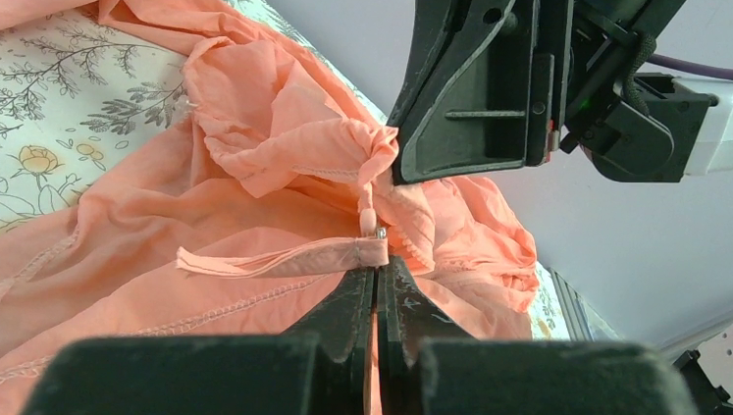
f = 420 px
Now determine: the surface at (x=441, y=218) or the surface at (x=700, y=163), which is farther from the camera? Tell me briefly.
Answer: Looks like the surface at (x=441, y=218).
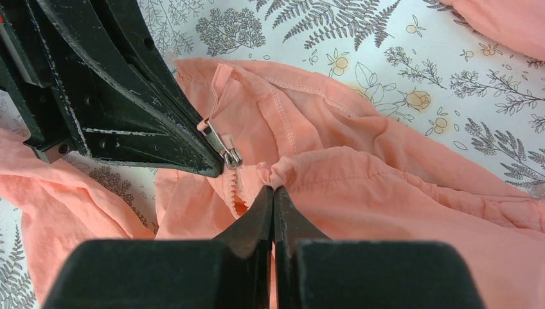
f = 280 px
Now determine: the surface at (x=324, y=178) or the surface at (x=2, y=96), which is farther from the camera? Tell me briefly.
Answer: Looks like the surface at (x=2, y=96).
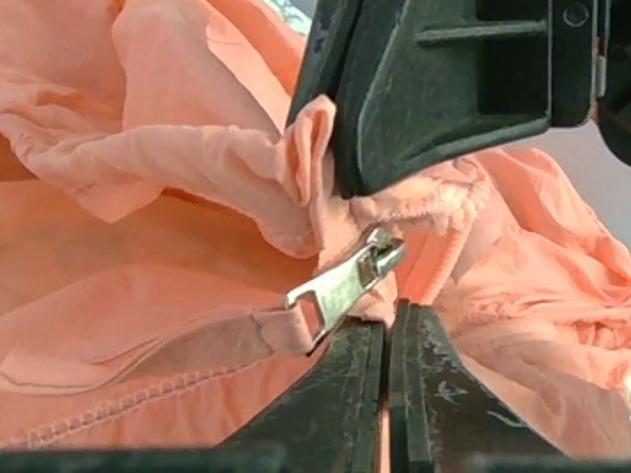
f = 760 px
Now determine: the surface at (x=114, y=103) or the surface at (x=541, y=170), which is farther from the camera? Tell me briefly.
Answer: Looks like the surface at (x=541, y=170).
